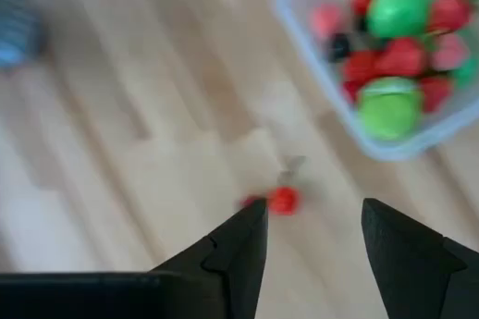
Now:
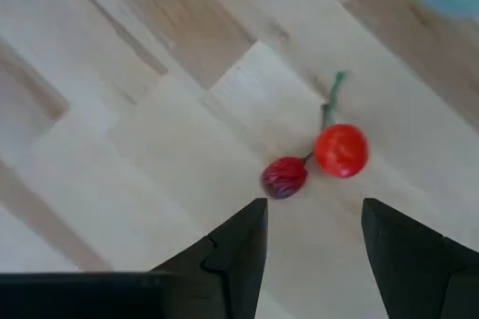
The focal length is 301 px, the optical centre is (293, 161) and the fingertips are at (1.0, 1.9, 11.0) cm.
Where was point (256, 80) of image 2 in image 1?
[252, 148]
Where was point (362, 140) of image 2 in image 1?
[294, 198]
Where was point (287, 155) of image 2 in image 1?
[255, 194]
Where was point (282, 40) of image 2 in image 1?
[272, 130]
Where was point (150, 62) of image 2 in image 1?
[200, 123]
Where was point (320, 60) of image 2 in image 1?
[291, 147]
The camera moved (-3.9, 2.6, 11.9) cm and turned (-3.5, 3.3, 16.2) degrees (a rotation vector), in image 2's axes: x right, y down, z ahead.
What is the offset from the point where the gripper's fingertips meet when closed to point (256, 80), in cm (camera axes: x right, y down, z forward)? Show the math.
In image 1: (252, 148)
Lens distortion: small
Without the rotation = (252, 148) rotated by (3.5, -3.3, -16.2) degrees = (230, 144)
Shift in y = 144 - 80 = 64 px
Pixels from centre = 144 - 161 = -17 px
Depth = (focal length * move down - pixels from centre * move ahead) / shift = (301 * 2.6 - (-17) * 11.9) / 64 = (782.6 - (-202.3)) / 64 = 984.9 / 64 = 15.4 cm
Right of the camera = (x - centre x) * depth / focal length = (256 - 293) * 15.4 / 301 = -1.9 cm
Down from the camera = (y - centre y) * depth / focal length = (80 - 161) * 15.4 / 301 = -4.1 cm
From the fingertips = (right, down, depth) - fingertips = (-1.9, -4.1, 15.4) - (1.0, 1.9, 11.0) = (-2.9, -6.0, 4.4) cm
Between the fingers? no
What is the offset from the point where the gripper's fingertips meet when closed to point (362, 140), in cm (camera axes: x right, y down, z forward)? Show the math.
In image 1: (294, 198)
Lens distortion: small
Without the rotation = (294, 198) rotated by (3.5, -3.3, -16.2) degrees = (285, 180)
Shift in x = 285 - 362 = -77 px
Pixels from centre = 285 - 293 = -8 px
Depth = (focal length * move right - pixels from centre * move ahead) / shift = (301 * (-3.9) - (-8) * 11.9) / (-77) = (-1173.9 - (-95.2)) / (-77) = -1078.7 / (-77) = 14.0 cm
Right of the camera = (x - centre x) * depth / focal length = (362 - 293) * 14.0 / 301 = 3.2 cm
Down from the camera = (y - centre y) * depth / focal length = (140 - 161) * 14.0 / 301 = -1.0 cm
From the fingertips = (right, down, depth) - fingertips = (3.2, -1.0, 14.0) - (1.0, 1.9, 11.0) = (2.2, -2.9, 3.0) cm
Between the fingers? no
